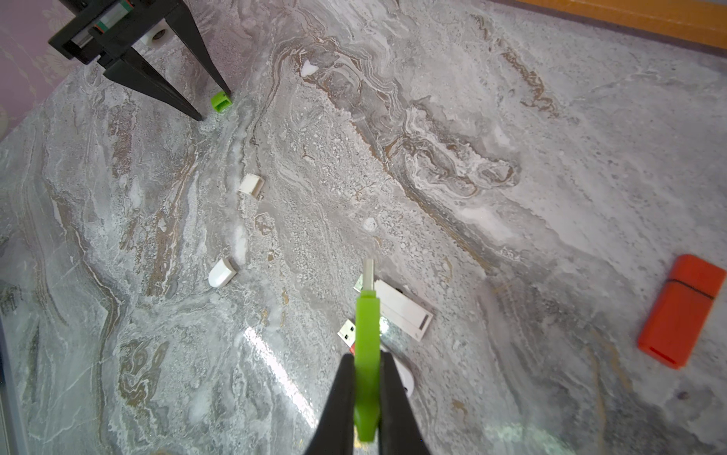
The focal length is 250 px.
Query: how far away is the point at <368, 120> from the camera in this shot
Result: About 225 millimeters
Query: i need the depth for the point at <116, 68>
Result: About 206 millimeters
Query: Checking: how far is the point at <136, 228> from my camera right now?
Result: About 255 millimeters
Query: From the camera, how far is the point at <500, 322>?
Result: About 154 millimeters
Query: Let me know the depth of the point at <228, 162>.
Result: About 251 millimeters
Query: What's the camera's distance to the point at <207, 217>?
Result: About 236 millimeters
